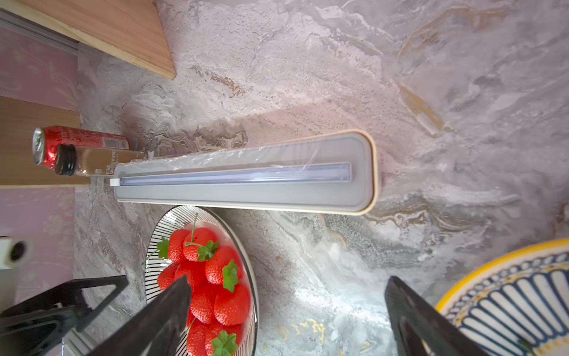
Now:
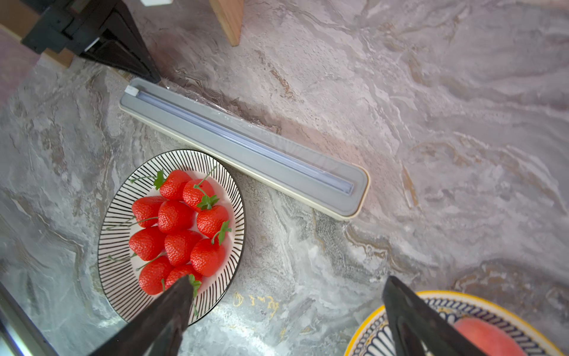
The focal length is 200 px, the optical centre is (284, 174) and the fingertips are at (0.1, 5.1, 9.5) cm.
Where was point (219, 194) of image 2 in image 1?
[219, 234]
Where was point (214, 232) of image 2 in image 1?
[221, 280]
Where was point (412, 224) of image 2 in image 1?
[447, 157]
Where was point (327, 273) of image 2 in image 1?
[361, 271]
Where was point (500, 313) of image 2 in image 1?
out of view
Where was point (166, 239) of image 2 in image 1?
[191, 302]
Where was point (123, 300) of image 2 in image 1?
out of view
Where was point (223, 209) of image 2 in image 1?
[224, 250]
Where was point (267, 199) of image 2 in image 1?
[264, 215]
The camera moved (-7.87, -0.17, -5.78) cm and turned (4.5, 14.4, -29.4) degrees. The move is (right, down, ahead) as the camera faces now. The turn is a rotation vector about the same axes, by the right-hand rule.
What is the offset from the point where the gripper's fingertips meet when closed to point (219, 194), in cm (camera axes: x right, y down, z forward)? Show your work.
Match in image 1: (219, 234)
Lens distortion: small
Without the rotation = (219, 234) rotated by (-4.5, -14.4, 29.4) degrees = (126, 200)
Disparity in x = 126 - 219 = -93 px
Pixels from centre = 126 - 284 = -158 px
Depth = (focal length * move right - pixels from centre * move ahead) / disparity = (200 * (-7.87) - (-158) * (-5.78)) / (-93) = (-1574 - 913.24) / (-93) = -2487.24 / (-93) = 26.7 cm
Right of the camera ≈ -8.7 cm
Down from the camera ≈ 2.4 cm
From the fingertips = (right, down, depth) - fingertips = (-8.7, 2.4, 26.7) - (0.1, 5.1, 9.5) = (-8.8, -2.7, 17.2) cm
Would the fingertips close on that exact spot? no
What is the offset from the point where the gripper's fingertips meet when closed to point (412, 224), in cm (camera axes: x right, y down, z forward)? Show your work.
Match in image 1: (447, 157)
Lens distortion: small
Without the rotation = (447, 157) rotated by (-4.5, -14.4, 29.4) degrees = (365, 233)
Disparity in x = 365 - 412 = -47 px
Pixels from centre = 365 - 284 = 81 px
Depth = (focal length * move right - pixels from centre * move ahead) / disparity = (200 * (-7.87) - 81 * (-5.78)) / (-47) = (-1574 - (-468.18)) / (-47) = -1105.82 / (-47) = 23.5 cm
Right of the camera ≈ 15.0 cm
Down from the camera ≈ 5.4 cm
From the fingertips = (right, down, depth) - fingertips = (15.0, 5.4, 23.5) - (0.1, 5.1, 9.5) = (14.9, 0.3, 14.0) cm
Would the fingertips close on that exact spot? no
